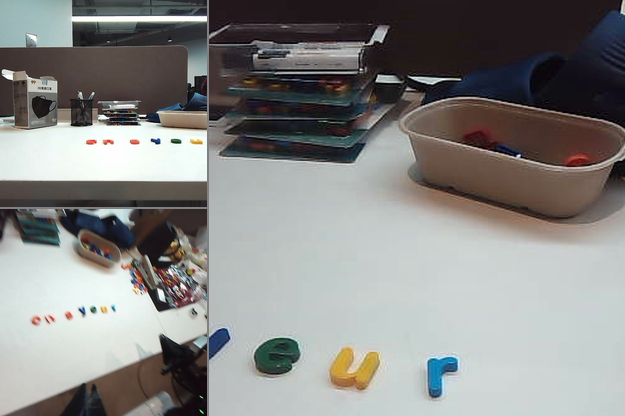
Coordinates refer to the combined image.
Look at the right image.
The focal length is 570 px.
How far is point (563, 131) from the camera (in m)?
0.501
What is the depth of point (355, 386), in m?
0.297
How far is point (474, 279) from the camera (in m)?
0.378
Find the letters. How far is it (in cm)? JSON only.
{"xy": [277, 357], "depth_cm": 31.0}
